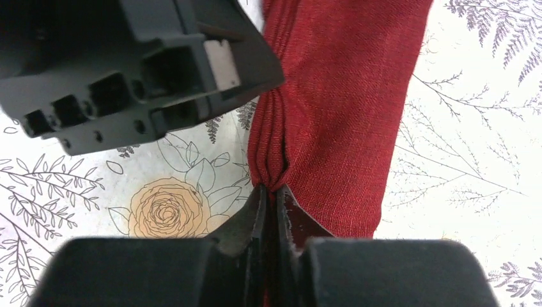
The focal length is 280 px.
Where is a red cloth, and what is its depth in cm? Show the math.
Location: (345, 43)
Edge pixels: (258, 104), (400, 120)
Size in the image = √((400 − 258)² + (120 − 104)²) = 143 px
Physical size ≈ 8.5 cm
Depth = focal length × physical size / size in the image = 280 × 8.5 / 143 = 16.6 cm
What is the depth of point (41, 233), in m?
0.130
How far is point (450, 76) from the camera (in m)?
0.183
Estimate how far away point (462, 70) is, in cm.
18.5
